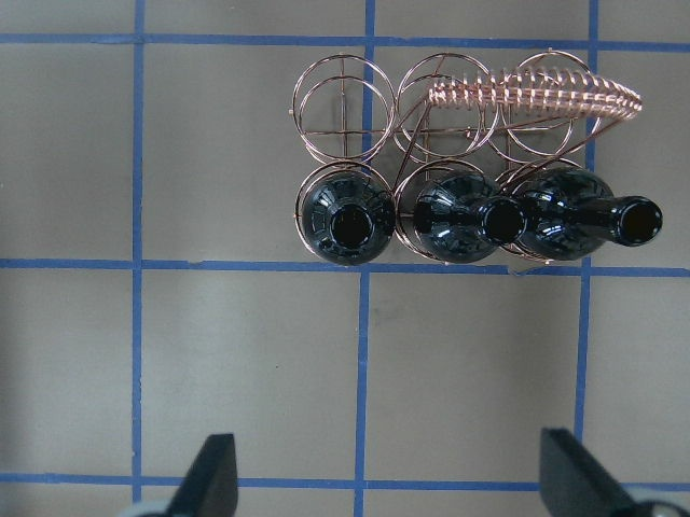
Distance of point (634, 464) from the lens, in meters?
About 0.548 m

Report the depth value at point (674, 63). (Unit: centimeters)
About 52.7 cm

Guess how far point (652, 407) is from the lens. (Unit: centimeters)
About 54.5 cm

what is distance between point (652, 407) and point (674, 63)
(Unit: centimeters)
About 37.1 cm

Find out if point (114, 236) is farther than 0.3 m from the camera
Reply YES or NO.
YES

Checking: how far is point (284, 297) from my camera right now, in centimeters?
About 53.8 cm

